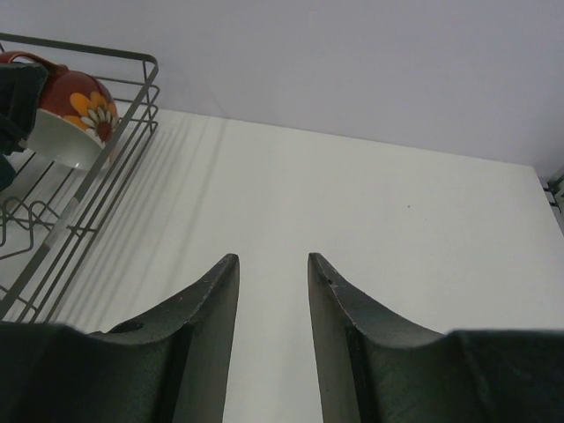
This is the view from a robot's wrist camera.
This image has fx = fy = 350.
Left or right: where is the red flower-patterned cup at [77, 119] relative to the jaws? Left.
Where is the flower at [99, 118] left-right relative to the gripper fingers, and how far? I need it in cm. Left 19.0 centimetres.
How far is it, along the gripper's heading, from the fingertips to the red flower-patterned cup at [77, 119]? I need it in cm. 21.5 centimetres.
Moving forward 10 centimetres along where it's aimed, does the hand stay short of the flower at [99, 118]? Yep.
